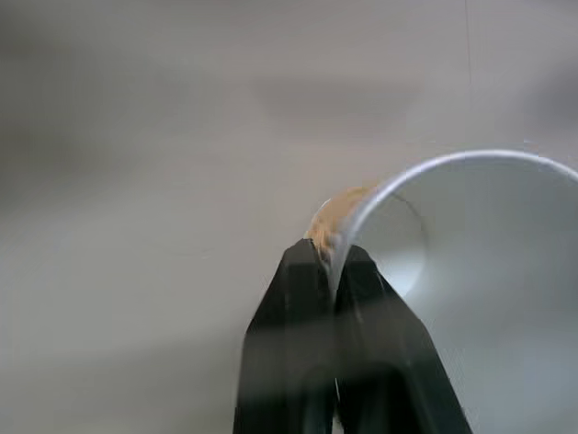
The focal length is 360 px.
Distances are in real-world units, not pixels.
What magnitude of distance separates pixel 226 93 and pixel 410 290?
0.379 ft

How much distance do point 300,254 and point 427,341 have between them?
29 mm

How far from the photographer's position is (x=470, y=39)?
21.6 cm

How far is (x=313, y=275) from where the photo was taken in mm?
70

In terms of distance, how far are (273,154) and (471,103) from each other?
134mm

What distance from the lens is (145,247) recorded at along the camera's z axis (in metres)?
0.15

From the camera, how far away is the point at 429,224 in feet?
0.47

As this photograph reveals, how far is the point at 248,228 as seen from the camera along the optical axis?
0.17 meters

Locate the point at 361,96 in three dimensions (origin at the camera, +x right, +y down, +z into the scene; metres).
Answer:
(0.038, -0.063, 0.187)

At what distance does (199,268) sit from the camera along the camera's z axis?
15.8 cm

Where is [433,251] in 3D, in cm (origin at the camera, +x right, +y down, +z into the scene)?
(5.8, 1.4, 14.5)

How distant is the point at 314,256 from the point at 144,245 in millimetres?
99

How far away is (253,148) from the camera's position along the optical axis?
166 mm

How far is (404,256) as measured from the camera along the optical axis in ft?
0.50

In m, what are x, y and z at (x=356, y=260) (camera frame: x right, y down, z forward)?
(0.014, 0.009, 0.074)

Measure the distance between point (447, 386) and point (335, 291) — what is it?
0.082 ft

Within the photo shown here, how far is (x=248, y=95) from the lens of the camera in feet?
0.54
